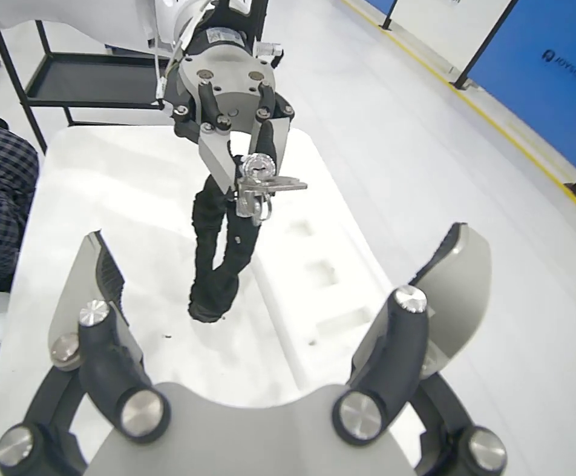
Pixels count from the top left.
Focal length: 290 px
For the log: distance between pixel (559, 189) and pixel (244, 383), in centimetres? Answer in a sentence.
As the crow flies, pixel (559, 189) to pixel (244, 383) is 297 centimeters.
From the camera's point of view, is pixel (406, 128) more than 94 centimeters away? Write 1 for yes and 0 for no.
1
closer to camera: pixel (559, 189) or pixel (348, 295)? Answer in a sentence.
Between pixel (559, 189) and pixel (348, 295), the lens is nearest to pixel (348, 295).
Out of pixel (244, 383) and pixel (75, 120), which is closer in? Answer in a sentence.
In this photo, of pixel (244, 383) and pixel (75, 120), the one closer to the camera is pixel (244, 383).
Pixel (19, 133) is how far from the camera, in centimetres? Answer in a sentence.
Along the camera's viewing axis, pixel (19, 133) is 123 centimeters out.
